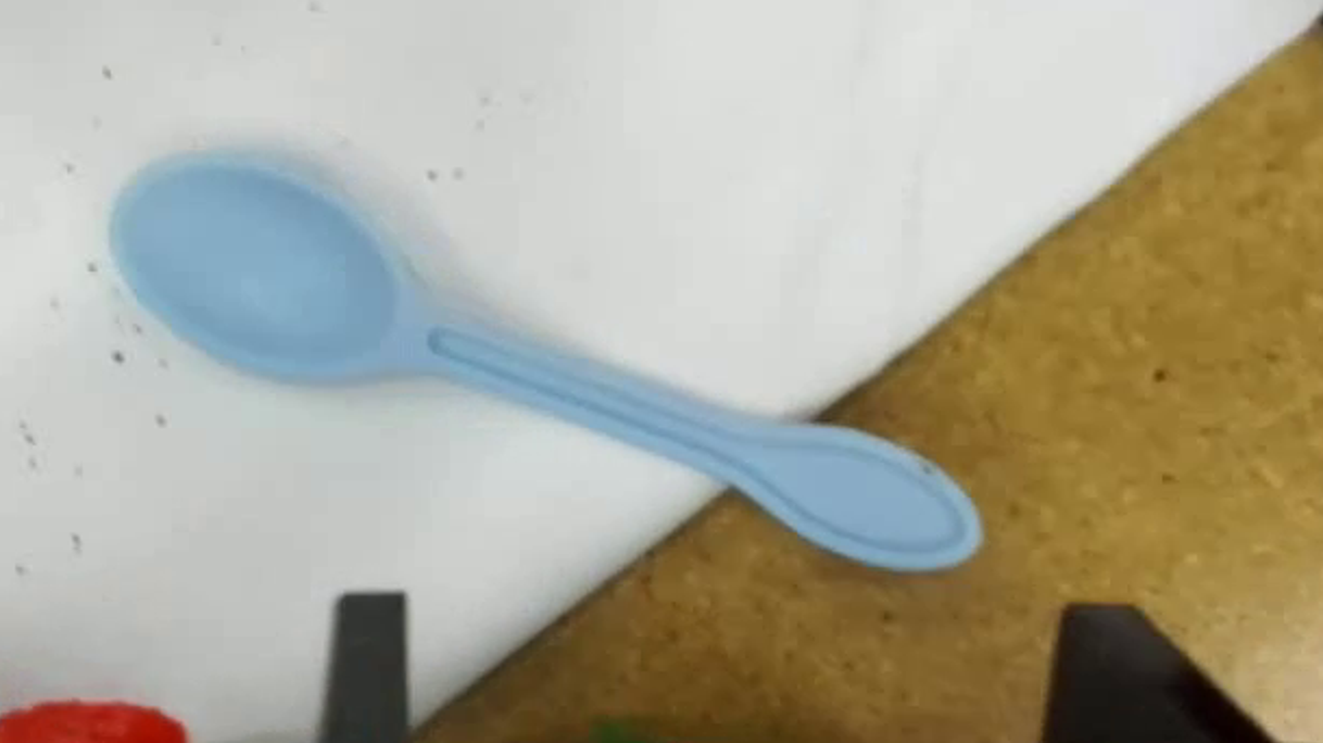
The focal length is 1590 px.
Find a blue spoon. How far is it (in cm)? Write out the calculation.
Location: (279, 272)
Opposite edges: (116, 197), (919, 573)
Apparent span = sqrt((919 - 116)**2 + (573 - 197)**2) = 887 px
Real span ~ 14.2 cm
Distance from the camera = focal length * real span / apparent span = 1590 * 14.2 / 887 = 25.5 cm
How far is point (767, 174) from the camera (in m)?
0.25
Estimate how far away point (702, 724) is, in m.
0.28
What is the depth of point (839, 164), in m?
0.25
